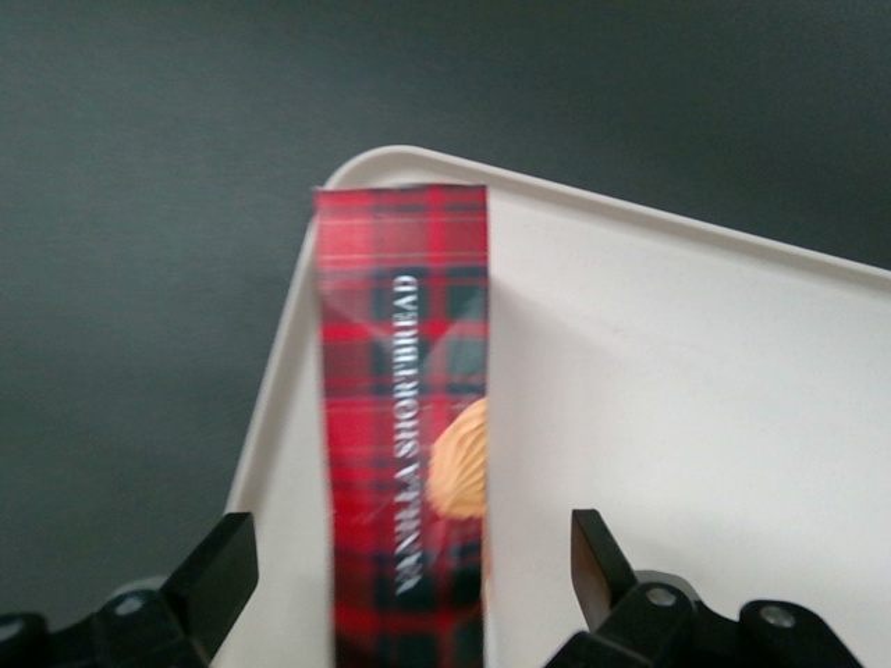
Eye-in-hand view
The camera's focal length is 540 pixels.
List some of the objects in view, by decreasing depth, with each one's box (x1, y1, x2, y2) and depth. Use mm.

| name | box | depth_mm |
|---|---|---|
| white plastic tray | [217, 148, 891, 668] | 222 |
| red plaid shortbread box | [315, 185, 489, 668] | 139 |

